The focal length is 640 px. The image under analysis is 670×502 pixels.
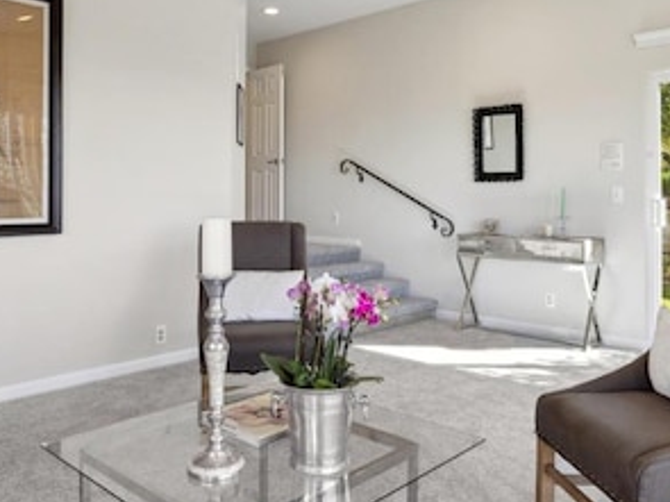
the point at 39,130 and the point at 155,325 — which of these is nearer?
the point at 39,130

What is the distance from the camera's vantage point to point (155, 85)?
383cm

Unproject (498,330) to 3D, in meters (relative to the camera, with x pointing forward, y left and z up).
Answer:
(5.06, -1.29, -0.61)

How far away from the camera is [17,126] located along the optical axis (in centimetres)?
328

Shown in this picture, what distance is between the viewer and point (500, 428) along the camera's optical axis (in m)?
3.01

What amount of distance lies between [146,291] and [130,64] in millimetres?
1349

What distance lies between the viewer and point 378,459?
1.76 metres

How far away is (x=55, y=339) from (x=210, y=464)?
2.25 m

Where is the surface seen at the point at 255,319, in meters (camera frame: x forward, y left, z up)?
(3.15, 0.38, -0.32)

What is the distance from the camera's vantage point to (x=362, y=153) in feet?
19.9

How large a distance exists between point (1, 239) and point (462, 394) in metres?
2.54

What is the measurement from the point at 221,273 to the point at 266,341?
4.12 ft

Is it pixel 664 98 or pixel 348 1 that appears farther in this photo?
pixel 348 1

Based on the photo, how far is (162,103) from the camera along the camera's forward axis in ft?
12.7

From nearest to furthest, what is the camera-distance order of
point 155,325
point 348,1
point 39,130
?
1. point 39,130
2. point 155,325
3. point 348,1

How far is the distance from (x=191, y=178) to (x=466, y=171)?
237 centimetres

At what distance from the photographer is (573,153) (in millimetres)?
4645

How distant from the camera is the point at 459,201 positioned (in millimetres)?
5357

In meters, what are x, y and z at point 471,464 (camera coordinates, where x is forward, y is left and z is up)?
(2.61, -0.55, -0.84)

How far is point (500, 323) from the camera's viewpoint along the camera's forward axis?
5.13 m

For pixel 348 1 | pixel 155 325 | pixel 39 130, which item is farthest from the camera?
pixel 348 1

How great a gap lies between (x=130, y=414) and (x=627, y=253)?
3361 millimetres

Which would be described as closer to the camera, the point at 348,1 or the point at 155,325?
the point at 155,325
